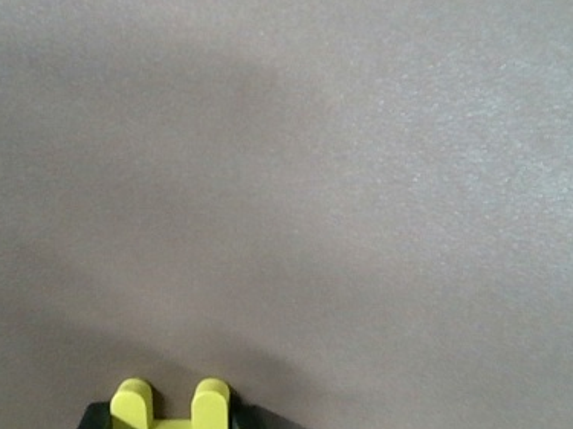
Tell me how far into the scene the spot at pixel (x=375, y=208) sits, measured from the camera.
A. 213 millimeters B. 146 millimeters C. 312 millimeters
B. 146 millimeters
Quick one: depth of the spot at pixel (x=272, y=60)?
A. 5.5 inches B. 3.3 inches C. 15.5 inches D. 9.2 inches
A. 5.5 inches
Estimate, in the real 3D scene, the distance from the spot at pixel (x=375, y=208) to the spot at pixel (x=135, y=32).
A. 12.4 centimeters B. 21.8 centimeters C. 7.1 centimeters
C. 7.1 centimeters
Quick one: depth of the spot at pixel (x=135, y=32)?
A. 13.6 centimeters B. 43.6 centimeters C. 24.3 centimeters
A. 13.6 centimeters
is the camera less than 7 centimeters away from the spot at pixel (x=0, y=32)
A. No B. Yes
A. No
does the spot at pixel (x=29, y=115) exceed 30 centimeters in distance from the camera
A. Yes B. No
B. No
